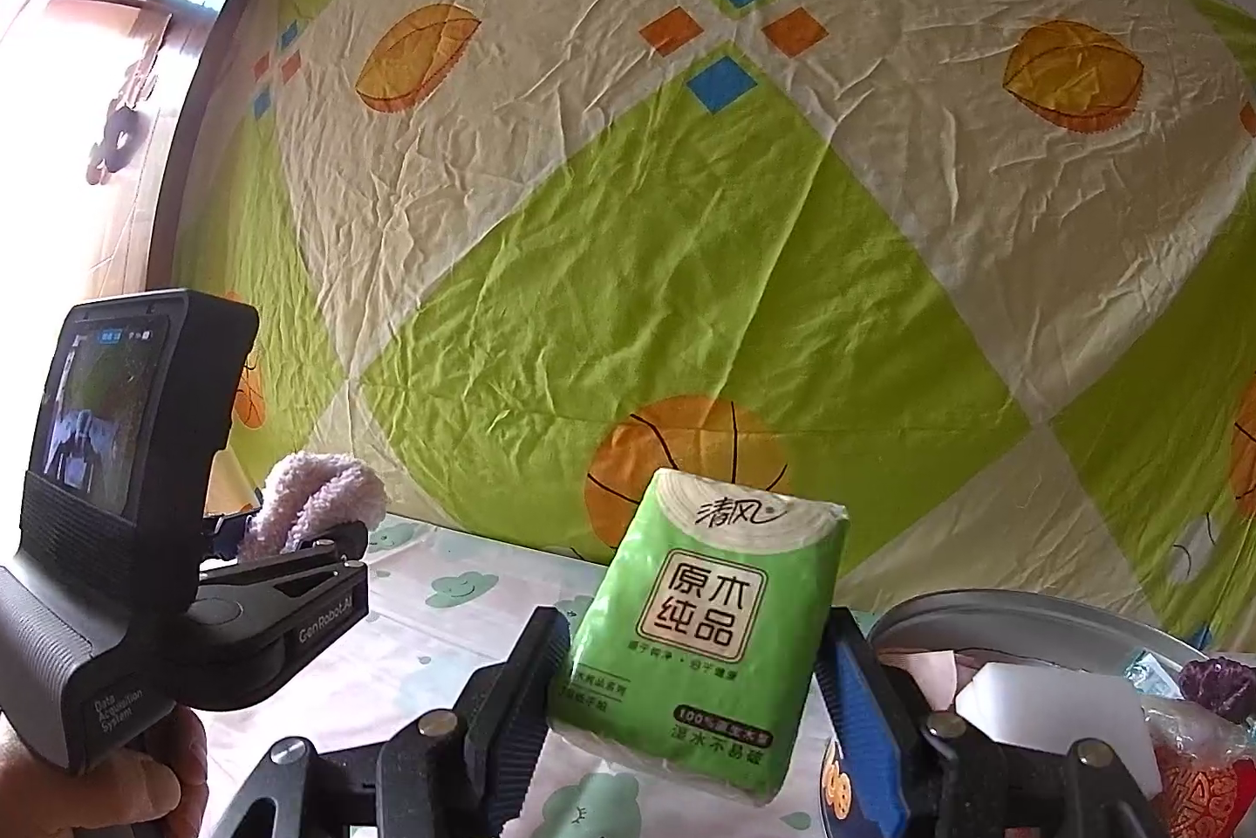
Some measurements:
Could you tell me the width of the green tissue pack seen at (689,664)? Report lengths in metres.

Best guess: 0.046 metres.

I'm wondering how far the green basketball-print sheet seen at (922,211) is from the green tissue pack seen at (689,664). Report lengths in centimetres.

About 32.9 centimetres apart.

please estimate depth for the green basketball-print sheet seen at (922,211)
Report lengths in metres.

Maybe 0.297 metres.

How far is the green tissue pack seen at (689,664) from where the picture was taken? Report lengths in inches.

Depth: 3.8 inches.

